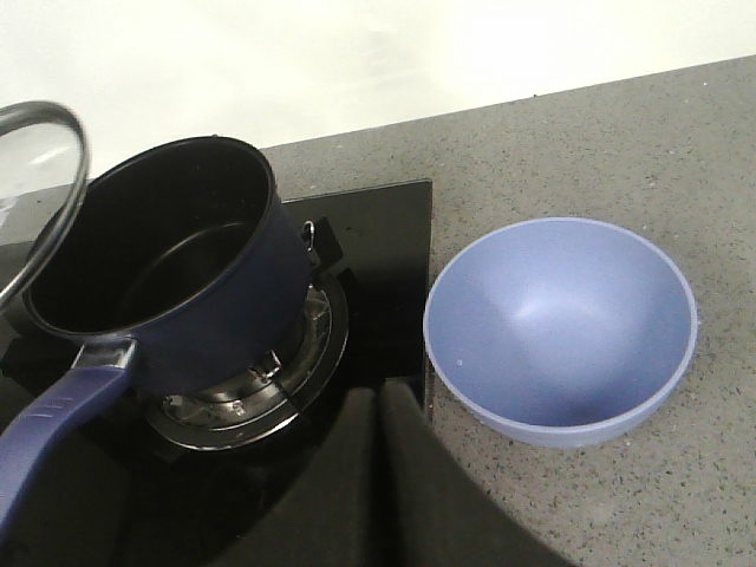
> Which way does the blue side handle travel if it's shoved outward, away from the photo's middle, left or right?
left
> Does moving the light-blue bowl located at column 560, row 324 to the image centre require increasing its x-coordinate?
no
